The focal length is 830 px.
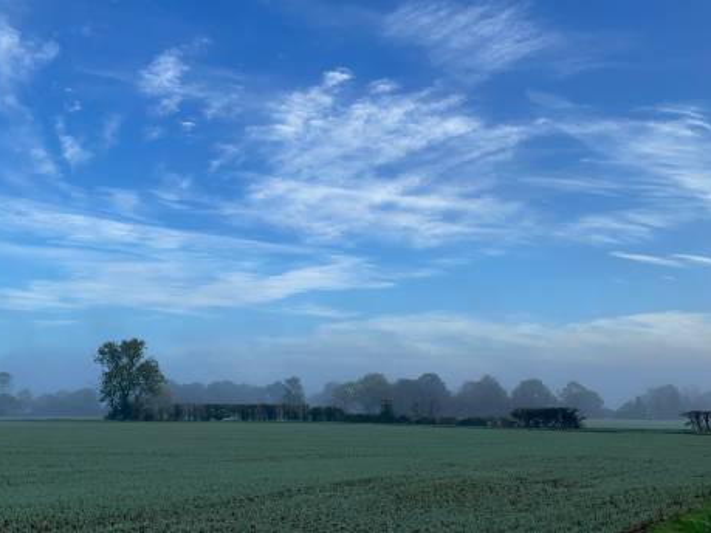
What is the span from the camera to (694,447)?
69550 millimetres

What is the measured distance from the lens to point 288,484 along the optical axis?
3429 centimetres

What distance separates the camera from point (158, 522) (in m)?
23.0

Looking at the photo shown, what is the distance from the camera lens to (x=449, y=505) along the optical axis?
2814 centimetres

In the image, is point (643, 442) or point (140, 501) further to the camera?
point (643, 442)

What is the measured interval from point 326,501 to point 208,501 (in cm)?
401

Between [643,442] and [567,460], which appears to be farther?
[643,442]

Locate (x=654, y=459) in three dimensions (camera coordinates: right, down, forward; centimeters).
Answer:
(1905, 1230, 5266)

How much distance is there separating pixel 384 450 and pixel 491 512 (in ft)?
121

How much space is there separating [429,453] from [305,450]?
30.9ft

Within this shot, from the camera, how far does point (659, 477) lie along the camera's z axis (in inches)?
1527

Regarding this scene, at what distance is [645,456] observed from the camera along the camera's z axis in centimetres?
5575

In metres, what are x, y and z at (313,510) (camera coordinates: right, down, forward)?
(-1.32, 7.71, 26.13)

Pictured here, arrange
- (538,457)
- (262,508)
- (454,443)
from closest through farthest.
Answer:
(262,508) → (538,457) → (454,443)

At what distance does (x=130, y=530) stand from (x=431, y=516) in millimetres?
9092

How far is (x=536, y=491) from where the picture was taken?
32.2 m

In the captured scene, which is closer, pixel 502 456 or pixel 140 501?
pixel 140 501

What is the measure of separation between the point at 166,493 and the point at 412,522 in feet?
34.8

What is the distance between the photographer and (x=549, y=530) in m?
22.2

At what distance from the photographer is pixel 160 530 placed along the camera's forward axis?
854 inches

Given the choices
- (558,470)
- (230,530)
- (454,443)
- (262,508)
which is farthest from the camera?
(454,443)

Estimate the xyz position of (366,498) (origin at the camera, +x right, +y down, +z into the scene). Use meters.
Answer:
(0.39, 8.36, 29.86)

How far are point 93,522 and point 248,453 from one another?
35394 mm
